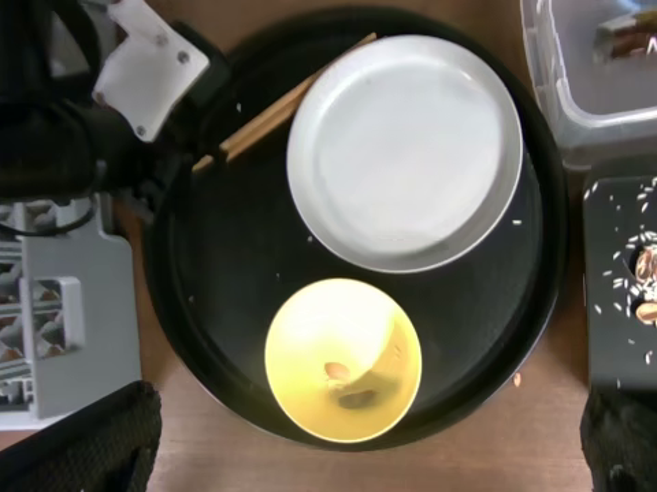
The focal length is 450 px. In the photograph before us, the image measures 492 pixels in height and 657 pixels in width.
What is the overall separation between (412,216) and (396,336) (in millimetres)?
99

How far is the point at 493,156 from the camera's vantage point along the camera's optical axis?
1.118 ft

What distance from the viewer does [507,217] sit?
1.109ft

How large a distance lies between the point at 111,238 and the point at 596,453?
0.436 meters

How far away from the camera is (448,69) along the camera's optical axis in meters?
0.345

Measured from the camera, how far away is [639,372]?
0.304 meters

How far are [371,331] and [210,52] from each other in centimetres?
23.1

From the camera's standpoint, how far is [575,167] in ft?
1.045

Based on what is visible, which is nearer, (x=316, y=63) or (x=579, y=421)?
(x=579, y=421)

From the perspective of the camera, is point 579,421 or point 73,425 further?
point 579,421

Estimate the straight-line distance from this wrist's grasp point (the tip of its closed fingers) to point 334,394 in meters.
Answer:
0.268

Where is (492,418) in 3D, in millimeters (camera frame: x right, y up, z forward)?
(129, -137, 339)

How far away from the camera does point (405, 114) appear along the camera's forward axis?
0.366 meters

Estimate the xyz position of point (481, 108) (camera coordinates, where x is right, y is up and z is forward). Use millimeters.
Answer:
(122, 109, 343)

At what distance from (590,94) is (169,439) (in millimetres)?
476

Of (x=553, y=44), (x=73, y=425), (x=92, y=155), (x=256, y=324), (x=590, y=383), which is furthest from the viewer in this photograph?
(x=256, y=324)

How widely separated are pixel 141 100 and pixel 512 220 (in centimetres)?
27.7

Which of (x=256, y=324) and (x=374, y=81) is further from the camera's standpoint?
(x=256, y=324)

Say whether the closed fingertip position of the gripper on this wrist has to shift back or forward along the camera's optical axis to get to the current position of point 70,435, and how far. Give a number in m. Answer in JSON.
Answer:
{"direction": "back", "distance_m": 0.022}

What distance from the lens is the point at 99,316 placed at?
1.350 ft

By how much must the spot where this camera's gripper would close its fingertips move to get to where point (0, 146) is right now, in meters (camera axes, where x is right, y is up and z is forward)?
(-0.169, 0.083, 0.137)

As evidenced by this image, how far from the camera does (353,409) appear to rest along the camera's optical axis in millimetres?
339

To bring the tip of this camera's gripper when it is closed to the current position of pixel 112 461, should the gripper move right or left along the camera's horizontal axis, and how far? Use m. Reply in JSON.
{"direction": "left", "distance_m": 0.047}

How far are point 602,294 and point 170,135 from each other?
13.20 inches

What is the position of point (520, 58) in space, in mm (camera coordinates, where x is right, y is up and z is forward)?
(156, 152, 344)

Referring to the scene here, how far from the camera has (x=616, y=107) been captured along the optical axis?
318 millimetres

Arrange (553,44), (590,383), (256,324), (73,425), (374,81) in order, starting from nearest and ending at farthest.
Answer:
(73,425) → (553,44) → (590,383) → (374,81) → (256,324)
